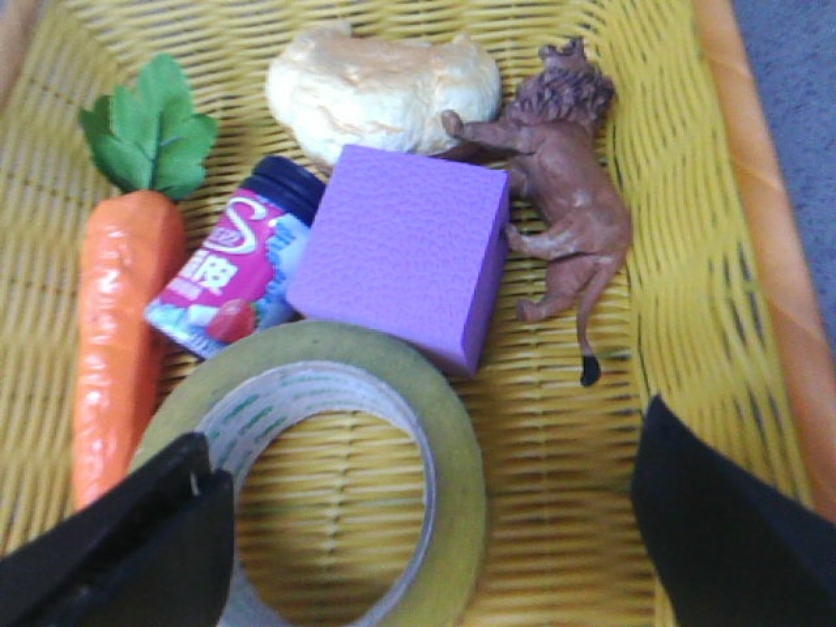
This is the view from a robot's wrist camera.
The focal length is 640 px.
L/R offset to the small bottle seen at (225, 297)	Left by 7.2 cm
L/R offset to the purple box seen at (401, 261)	Left by 0.8 cm
L/R offset to the toy carrot seen at (149, 140)	Left by 11.2 cm
L/R offset to the yellow basket seen at (707, 323)	Right by 8.8 cm
